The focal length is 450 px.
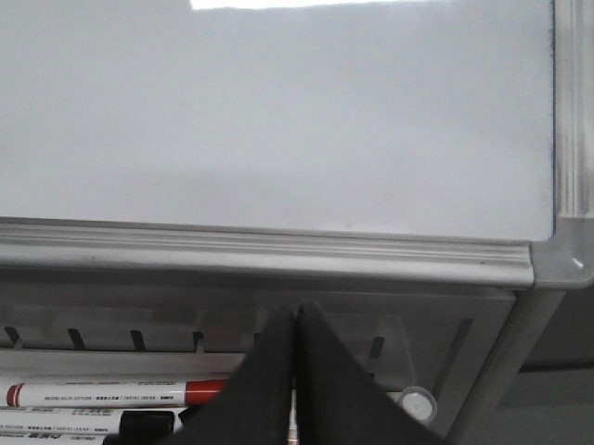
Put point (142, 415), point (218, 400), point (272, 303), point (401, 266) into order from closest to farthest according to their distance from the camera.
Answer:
point (218, 400) → point (401, 266) → point (272, 303) → point (142, 415)

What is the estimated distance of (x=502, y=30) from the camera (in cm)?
20.4

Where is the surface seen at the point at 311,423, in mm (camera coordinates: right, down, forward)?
(2, 36, 79)

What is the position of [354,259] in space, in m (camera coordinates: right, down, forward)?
(0.022, 0.019, 0.189)

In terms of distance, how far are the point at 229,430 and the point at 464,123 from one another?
17.4cm

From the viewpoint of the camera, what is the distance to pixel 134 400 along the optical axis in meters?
0.292

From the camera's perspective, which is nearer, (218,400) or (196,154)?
(218,400)

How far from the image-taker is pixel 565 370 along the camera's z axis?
0.306 metres

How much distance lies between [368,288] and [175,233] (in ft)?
0.280

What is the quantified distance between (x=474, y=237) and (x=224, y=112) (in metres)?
0.120

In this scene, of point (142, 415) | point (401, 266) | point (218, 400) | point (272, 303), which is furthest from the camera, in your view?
point (142, 415)

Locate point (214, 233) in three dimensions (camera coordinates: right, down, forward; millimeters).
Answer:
(-36, 9, 192)

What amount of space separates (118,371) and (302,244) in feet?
0.644

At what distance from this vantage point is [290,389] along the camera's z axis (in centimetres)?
7.8

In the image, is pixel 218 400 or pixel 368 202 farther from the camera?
pixel 368 202

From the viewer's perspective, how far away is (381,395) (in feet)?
0.243

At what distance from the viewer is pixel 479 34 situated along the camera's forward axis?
20.3 centimetres

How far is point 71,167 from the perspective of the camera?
19.2 cm

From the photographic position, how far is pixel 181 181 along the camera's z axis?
0.193 metres

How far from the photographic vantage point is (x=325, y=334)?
95 millimetres

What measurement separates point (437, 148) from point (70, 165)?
0.157 m

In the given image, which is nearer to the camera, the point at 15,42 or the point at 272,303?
the point at 15,42

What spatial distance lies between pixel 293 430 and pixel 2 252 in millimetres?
141
